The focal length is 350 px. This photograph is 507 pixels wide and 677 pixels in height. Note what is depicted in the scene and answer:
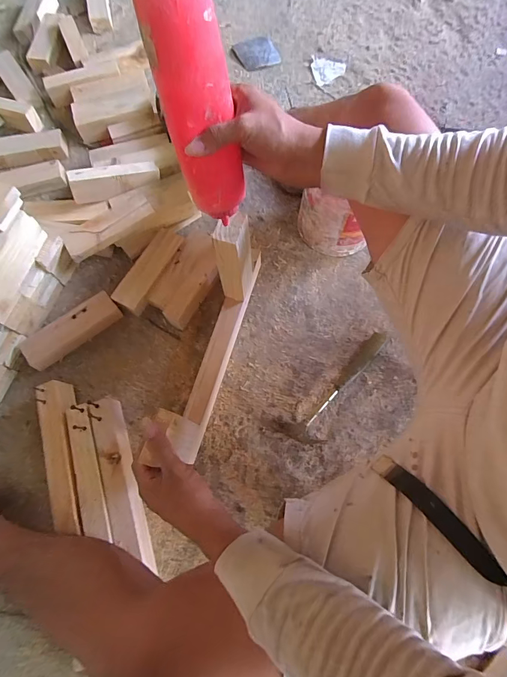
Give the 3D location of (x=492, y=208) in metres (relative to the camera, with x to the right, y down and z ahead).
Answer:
(0.231, -0.126, 0.338)

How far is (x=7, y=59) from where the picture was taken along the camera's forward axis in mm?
974

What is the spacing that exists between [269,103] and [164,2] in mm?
125

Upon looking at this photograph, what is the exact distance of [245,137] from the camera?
373mm

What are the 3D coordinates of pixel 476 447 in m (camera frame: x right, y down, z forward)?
(0.208, 0.102, 0.327)

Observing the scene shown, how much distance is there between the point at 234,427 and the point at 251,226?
45.9 cm

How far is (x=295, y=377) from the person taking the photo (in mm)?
704

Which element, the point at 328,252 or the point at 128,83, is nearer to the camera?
the point at 328,252

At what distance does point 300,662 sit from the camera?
0.286 meters

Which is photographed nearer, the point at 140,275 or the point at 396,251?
the point at 396,251

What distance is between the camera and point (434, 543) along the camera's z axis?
13.91 inches

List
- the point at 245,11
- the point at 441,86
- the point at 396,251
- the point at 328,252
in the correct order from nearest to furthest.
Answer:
the point at 396,251, the point at 328,252, the point at 441,86, the point at 245,11

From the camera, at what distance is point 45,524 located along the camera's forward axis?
59.1cm

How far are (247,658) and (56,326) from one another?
2.036ft

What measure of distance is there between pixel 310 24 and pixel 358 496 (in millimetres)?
1336

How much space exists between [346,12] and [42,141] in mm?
1002

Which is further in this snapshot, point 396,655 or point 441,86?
point 441,86

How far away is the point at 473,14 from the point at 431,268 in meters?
1.202

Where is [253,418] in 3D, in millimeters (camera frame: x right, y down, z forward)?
(-1, 154, 673)

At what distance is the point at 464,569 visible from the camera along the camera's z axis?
0.340 m

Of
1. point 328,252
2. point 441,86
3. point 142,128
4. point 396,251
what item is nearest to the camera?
point 396,251

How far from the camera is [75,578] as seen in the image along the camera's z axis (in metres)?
0.425

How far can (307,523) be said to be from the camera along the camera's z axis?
40.0 centimetres
